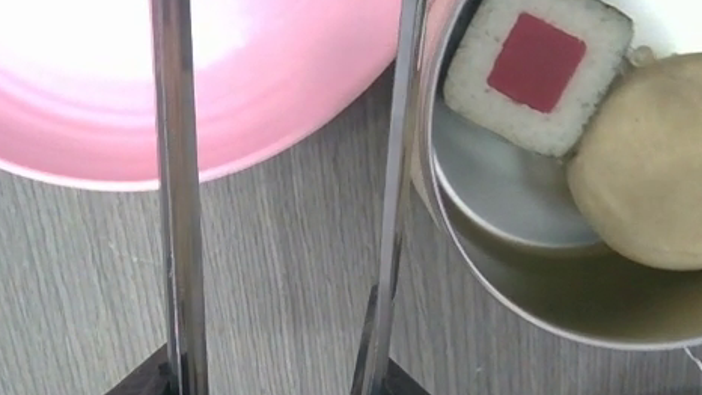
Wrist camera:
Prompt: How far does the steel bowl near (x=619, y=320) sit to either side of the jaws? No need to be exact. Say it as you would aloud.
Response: right by nine centimetres

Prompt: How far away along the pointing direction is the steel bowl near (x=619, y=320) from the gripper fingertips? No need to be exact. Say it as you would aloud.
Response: two centimetres

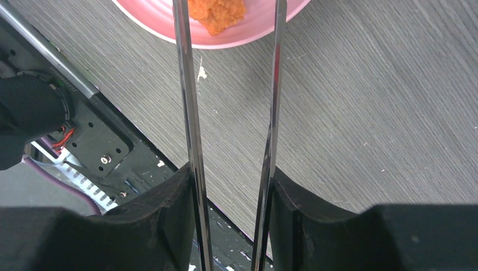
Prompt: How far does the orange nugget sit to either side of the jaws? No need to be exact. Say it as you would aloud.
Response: left by one centimetre

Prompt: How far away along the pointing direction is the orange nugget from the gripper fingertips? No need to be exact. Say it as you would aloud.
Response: nine centimetres

